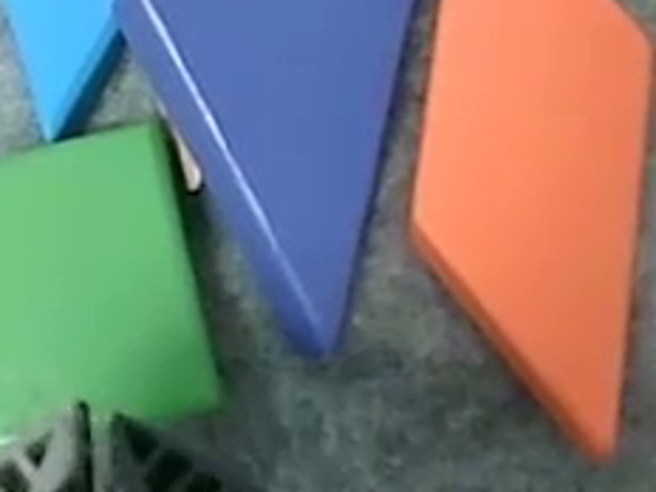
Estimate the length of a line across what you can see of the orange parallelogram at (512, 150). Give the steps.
Actual size ~ 2.5 cm
Edge pixels: (419, 141), (647, 163)
Size in pixels = sqrt((647 - 419)**2 + (163 - 141)**2) = 229 px
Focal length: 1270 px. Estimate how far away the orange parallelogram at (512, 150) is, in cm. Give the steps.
Depth = focal length * actual size / size in pixels = 1270 * 2.5 / 229 = 13.9 cm
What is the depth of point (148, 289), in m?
0.140
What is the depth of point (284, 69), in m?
0.143
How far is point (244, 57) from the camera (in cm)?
14.2
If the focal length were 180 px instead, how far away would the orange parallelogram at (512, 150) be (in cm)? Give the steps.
Depth = focal length * actual size / size in pixels = 180 * 2.5 / 229 = 2.0 cm
